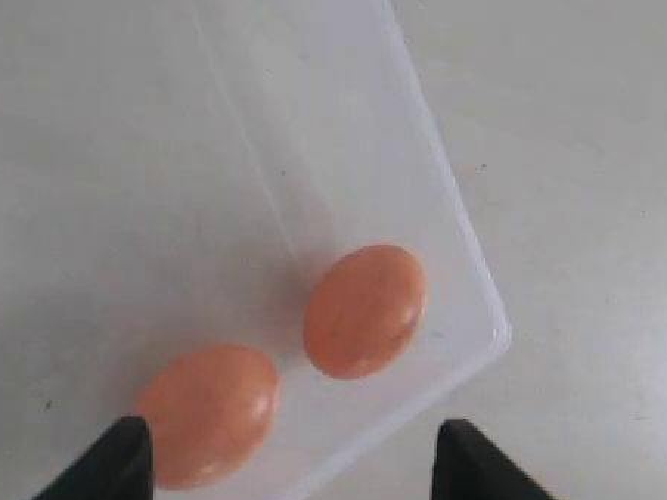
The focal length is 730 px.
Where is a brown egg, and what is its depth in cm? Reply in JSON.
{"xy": [207, 407], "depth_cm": 24.3}
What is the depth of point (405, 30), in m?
0.33
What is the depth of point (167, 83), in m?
0.28
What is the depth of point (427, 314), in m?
0.34
